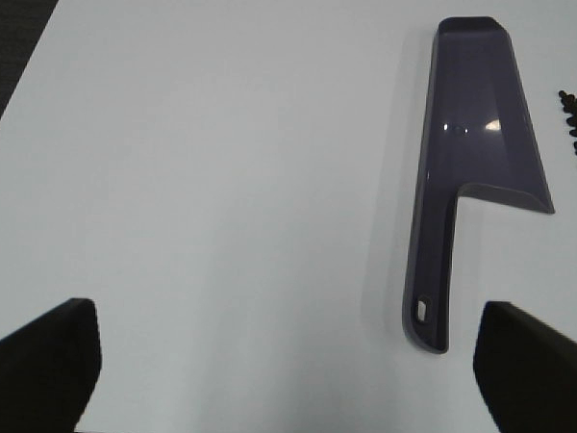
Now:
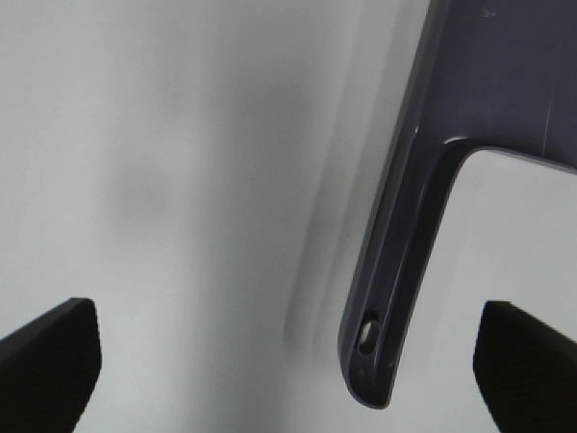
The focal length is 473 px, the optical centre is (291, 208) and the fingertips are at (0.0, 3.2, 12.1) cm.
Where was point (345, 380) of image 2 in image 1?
[411, 339]
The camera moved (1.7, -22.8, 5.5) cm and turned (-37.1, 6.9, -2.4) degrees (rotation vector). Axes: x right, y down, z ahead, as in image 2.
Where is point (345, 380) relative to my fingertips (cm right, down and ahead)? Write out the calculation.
Match in image 1: (411, 339)
Lens distortion: small
With the camera's turn undone = (411, 339) rotated by (37.1, -6.9, 2.4) degrees = (354, 25)
Disparity in y = 25 - 380 = -355 px
Pixels from centre = 25 - 208 = -183 px
Depth = (focal length * move down - pixels from centre * move ahead) / disparity = (473 * (-22.8) - (-183) * 5.5) / (-355) = (-10784.4 - (-1006.5)) / (-355) = -9777.9 / (-355) = 27.5 cm
Right of the camera = (x - centre x) * depth / focal length = (345 - 291) * 27.5 / 473 = 3.1 cm
Down from the camera = (y - centre y) * depth / focal length = (380 - 208) * 27.5 / 473 = 10.0 cm
From the fingertips = (right, down, depth) - fingertips = (3.1, 10.0, 27.5) - (0.0, 3.2, 12.1) = (3.1, 6.8, 15.4) cm
Between the fingers? no
